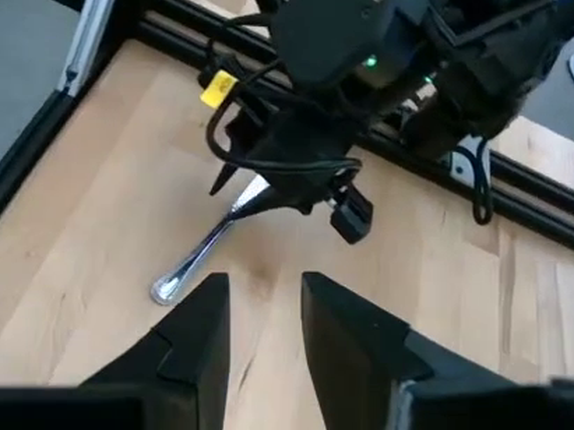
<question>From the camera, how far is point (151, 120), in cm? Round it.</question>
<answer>44cm</answer>
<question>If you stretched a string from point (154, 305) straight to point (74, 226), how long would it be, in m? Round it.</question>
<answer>0.09m</answer>
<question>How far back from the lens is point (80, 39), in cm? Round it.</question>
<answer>39cm</answer>
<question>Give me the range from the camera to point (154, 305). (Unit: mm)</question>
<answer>354mm</answer>
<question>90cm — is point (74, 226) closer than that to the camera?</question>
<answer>yes</answer>
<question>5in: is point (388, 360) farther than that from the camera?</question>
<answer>no</answer>
